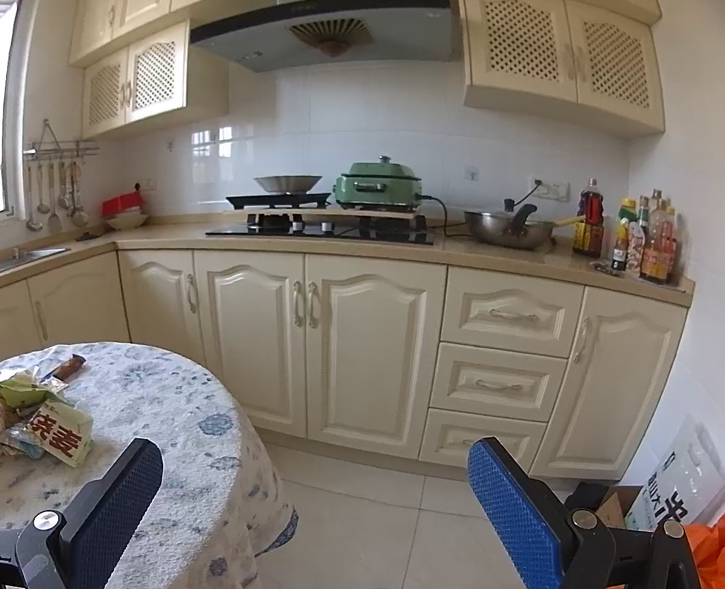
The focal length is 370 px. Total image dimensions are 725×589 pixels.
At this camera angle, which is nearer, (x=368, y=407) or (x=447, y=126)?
(x=368, y=407)

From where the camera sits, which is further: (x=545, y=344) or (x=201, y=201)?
(x=201, y=201)

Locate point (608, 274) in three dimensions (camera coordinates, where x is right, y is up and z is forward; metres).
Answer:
(0.702, 0.075, 0.881)

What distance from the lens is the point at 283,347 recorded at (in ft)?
3.737

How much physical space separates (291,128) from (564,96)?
3.471ft

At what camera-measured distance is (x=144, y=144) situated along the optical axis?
62.18 inches

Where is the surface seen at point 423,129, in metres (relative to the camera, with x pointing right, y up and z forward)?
(0.248, 0.633, 1.318)

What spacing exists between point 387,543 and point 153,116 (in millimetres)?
1843

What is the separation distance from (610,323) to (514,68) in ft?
2.664

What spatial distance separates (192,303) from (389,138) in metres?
0.957

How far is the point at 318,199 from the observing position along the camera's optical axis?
3.909ft

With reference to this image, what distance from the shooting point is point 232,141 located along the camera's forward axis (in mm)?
1490

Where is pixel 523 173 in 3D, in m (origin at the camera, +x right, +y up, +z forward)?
(0.627, 0.472, 1.279)

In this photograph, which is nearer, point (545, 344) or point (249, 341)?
point (545, 344)

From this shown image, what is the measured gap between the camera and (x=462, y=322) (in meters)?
0.985

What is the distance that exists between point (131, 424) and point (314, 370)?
819 millimetres

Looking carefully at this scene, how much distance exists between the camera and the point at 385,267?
0.989m

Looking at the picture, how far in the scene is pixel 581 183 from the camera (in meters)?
1.234

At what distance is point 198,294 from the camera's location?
115.5 centimetres

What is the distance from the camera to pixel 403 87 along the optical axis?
1.285 meters

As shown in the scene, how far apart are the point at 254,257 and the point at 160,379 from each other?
68.3cm
